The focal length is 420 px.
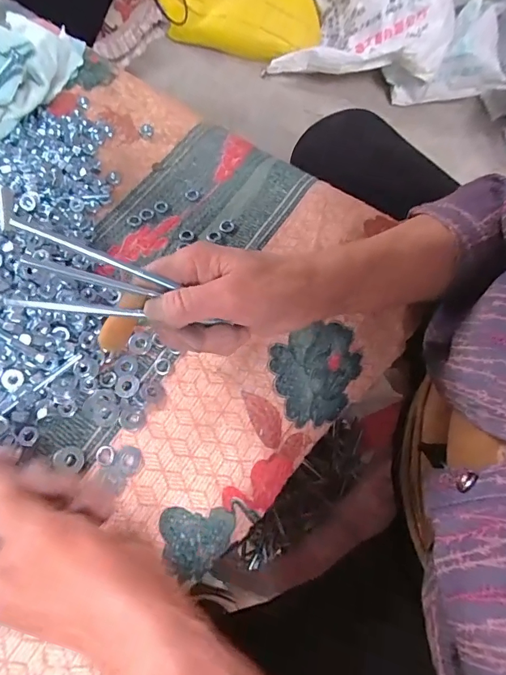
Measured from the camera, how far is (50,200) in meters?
0.346

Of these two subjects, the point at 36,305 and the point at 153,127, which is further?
the point at 153,127

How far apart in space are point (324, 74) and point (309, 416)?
1.282 m

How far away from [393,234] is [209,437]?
20.7 cm

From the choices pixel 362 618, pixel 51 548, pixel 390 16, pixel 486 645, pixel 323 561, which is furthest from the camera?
pixel 390 16

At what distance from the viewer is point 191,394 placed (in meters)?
0.319

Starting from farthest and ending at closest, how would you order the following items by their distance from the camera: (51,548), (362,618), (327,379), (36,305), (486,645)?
1. (362,618)
2. (327,379)
3. (36,305)
4. (486,645)
5. (51,548)

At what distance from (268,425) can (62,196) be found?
26.9 centimetres

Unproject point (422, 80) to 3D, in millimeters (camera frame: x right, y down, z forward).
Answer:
(519, -806, 1325)

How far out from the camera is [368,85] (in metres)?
1.324

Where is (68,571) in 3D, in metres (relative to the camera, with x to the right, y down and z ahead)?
(-0.082, 0.101, 0.182)

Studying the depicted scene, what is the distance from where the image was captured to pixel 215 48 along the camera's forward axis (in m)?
1.313

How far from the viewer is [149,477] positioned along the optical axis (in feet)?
0.948

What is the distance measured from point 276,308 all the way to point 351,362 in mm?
134

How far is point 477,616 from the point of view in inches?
10.15

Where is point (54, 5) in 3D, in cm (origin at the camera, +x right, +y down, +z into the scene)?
(-39.1, -65.2, 73.7)

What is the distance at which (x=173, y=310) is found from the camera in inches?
9.98

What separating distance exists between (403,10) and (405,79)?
9.08 inches

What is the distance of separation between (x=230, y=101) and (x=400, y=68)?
547 millimetres

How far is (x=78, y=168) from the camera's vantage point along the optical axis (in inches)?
14.57

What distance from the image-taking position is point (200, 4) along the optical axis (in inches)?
46.19

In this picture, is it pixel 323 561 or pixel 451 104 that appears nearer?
pixel 323 561

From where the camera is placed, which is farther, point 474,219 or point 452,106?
point 452,106
